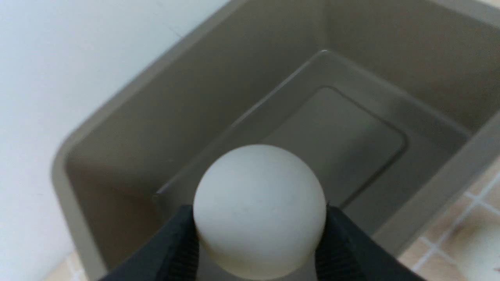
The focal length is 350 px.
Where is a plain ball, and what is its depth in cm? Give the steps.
Location: (259, 205)
Opposite edges: (193, 212), (325, 212)
Apparent span = 325 - 193 = 132 px
Actual span ≈ 3.9 cm
Depth = focal length × actual span / apparent span = 350 × 3.9 / 132 = 10.3 cm
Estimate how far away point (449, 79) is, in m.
0.28
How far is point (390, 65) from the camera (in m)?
0.32
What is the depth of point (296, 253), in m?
0.10
